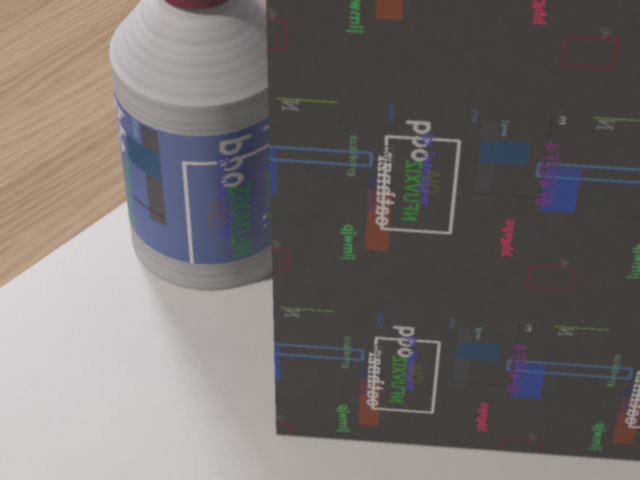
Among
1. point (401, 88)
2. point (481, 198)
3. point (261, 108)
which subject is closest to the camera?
point (401, 88)

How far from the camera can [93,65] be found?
6.177 ft

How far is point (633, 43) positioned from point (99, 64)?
1.550 meters

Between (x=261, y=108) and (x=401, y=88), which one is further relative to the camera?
(x=261, y=108)

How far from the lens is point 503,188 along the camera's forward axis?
1.400 ft

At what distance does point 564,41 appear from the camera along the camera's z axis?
388mm

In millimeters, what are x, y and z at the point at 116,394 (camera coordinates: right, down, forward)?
(-73, 55, 532)

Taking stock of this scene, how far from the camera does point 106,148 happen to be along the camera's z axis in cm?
177.4

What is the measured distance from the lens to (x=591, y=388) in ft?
1.598

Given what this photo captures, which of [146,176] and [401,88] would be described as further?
[146,176]

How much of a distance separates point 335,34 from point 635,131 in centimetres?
8.7

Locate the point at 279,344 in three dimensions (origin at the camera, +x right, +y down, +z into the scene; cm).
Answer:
(-1.3, 3.4, 48.4)

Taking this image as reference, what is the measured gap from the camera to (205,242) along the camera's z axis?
0.548m

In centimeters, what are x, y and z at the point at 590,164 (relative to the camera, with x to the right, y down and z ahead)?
(7.6, -2.1, 41.7)

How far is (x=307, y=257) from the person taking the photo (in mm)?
454

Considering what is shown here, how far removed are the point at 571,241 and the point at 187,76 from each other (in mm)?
144

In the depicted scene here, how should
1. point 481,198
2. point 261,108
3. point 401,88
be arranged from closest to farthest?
point 401,88 < point 481,198 < point 261,108

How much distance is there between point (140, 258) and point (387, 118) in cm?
19.0

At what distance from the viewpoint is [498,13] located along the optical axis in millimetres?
383

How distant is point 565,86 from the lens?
1.306 ft

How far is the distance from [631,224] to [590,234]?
1.2 cm

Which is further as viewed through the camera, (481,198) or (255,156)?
(255,156)

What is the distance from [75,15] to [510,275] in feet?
5.180
